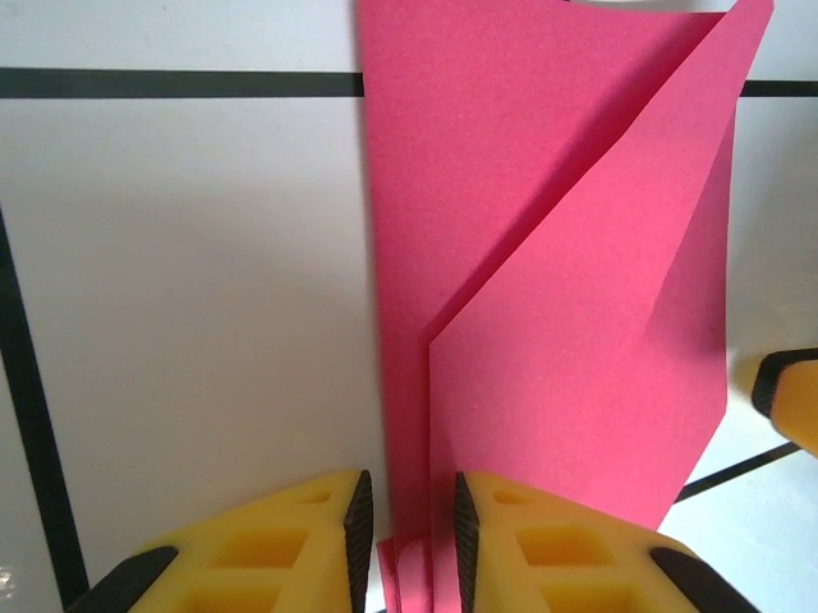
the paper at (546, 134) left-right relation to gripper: right
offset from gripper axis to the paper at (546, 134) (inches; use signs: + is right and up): 1.0, 2.3
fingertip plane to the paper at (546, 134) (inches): 1.5
